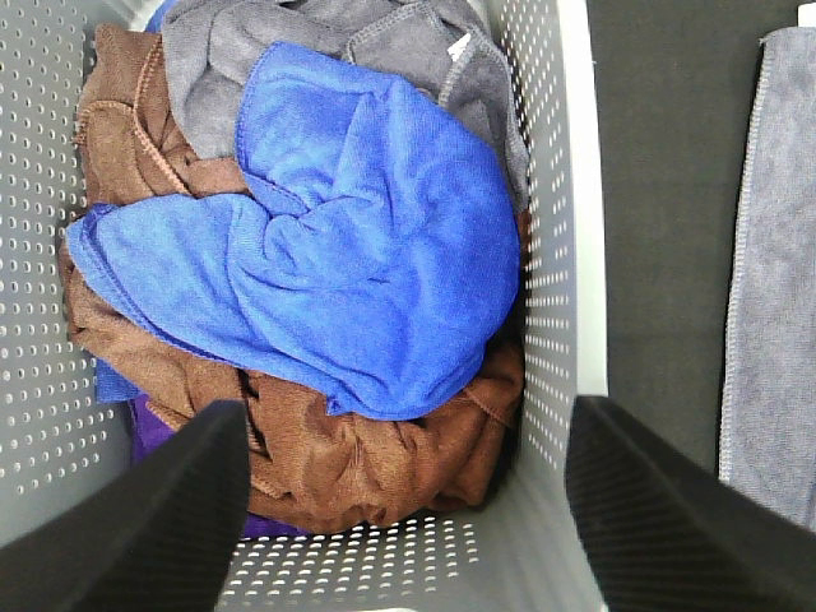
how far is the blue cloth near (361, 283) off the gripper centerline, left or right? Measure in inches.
About 0.8 inches to the left.
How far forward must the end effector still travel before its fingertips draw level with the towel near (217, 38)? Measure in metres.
0.253 metres forward.
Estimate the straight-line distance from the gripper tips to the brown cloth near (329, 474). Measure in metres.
That's about 0.221 metres.
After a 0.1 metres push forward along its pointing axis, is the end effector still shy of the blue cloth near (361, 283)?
Yes
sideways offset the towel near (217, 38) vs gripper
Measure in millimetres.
Maybe 94 millimetres to the left.
